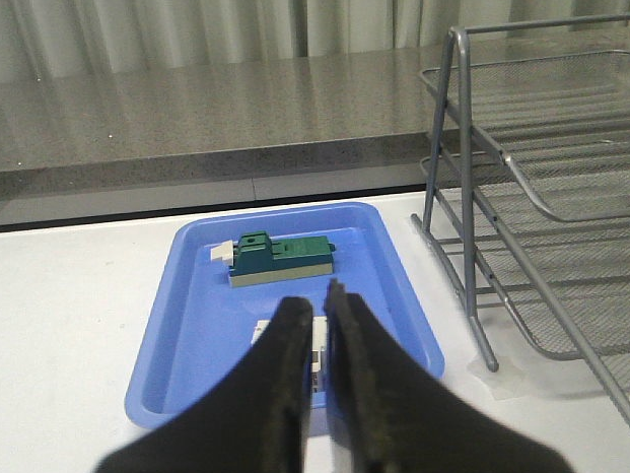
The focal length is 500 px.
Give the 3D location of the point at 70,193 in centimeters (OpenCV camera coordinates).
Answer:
(-35.1, -6.2, 72.0)

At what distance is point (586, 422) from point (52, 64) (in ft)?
4.354

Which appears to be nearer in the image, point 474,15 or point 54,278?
point 54,278

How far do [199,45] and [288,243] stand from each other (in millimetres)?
869

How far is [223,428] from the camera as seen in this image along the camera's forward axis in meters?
0.068

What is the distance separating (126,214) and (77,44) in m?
0.735

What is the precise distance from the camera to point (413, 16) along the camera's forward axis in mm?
1221

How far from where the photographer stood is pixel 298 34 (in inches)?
48.27

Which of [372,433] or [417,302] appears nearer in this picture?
[372,433]

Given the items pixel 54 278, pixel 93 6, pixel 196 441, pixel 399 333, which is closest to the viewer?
pixel 196 441

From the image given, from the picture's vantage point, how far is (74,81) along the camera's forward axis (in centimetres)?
119.0

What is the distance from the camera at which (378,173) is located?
0.737m

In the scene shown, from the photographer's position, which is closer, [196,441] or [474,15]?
[196,441]

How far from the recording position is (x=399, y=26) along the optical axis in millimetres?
1237

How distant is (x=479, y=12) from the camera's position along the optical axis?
1.361 m

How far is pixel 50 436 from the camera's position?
0.426 meters

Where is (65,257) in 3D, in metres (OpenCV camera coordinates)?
(-0.329, 0.027, 0.666)

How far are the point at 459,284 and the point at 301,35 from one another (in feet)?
3.030

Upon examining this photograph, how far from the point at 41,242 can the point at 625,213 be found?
0.701 meters

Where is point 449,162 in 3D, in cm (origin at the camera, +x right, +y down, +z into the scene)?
(13.8, -7.5, 50.4)

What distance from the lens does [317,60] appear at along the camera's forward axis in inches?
46.70

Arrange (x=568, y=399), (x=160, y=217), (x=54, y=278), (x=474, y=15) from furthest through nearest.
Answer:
(x=474, y=15) → (x=160, y=217) → (x=54, y=278) → (x=568, y=399)
